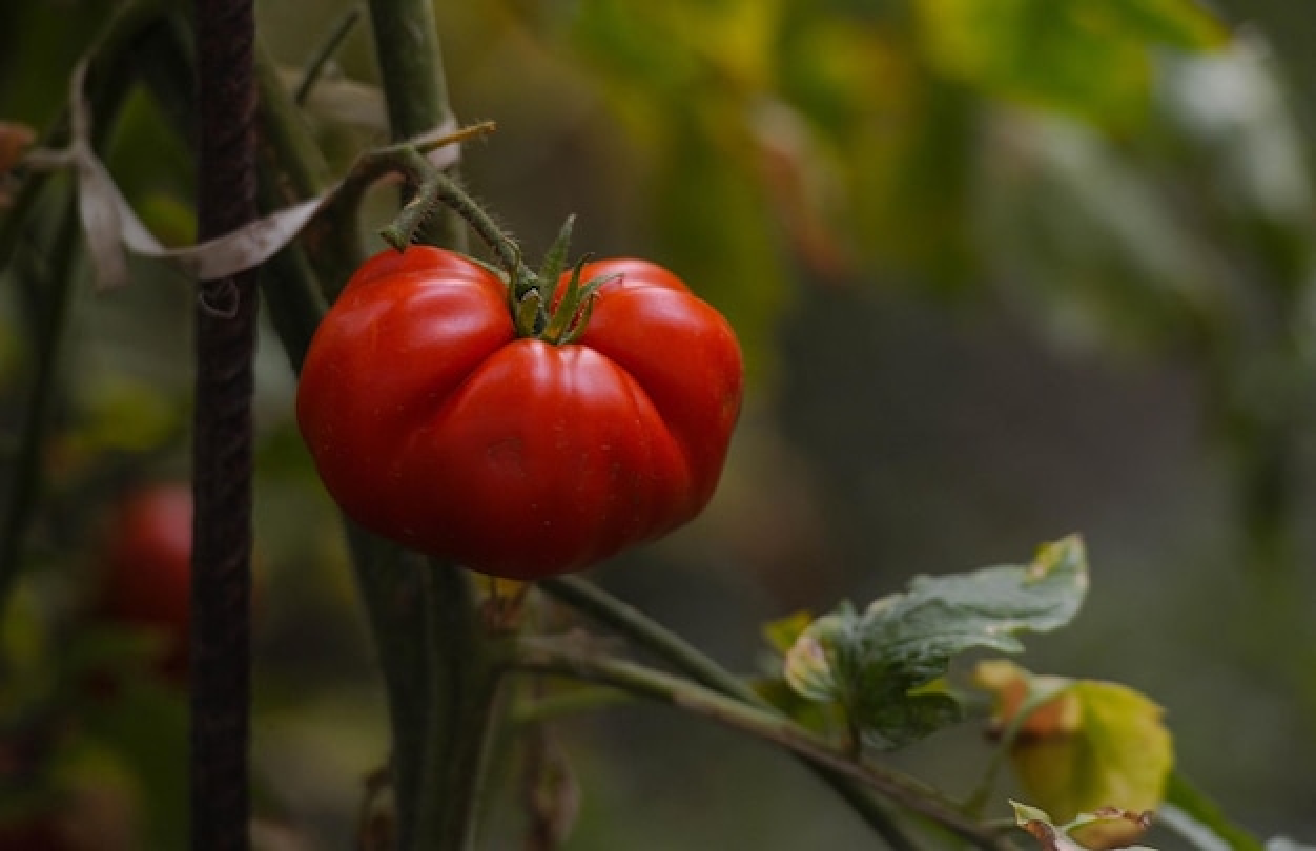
- the point at (1094, 707) camera range: 0.662m
- the green calyx near (547, 299) depth: 0.529m
- camera range to the ripe tomato near (516, 414): 0.506m
